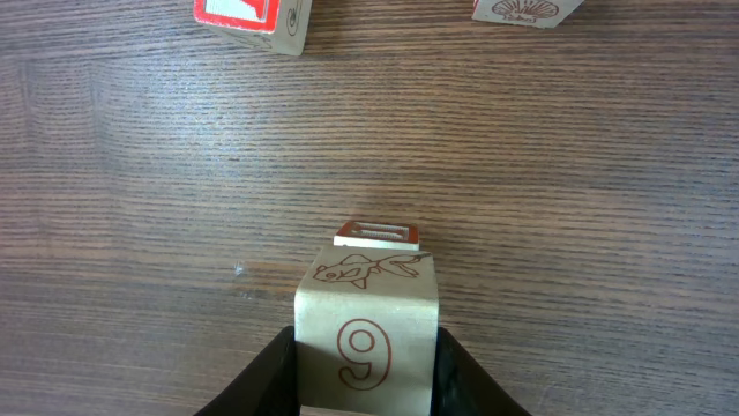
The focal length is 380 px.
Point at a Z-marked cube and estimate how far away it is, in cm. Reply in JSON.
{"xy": [262, 23], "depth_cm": 12.4}
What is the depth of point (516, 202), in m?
0.15
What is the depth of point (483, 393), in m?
0.06
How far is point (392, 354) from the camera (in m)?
0.08
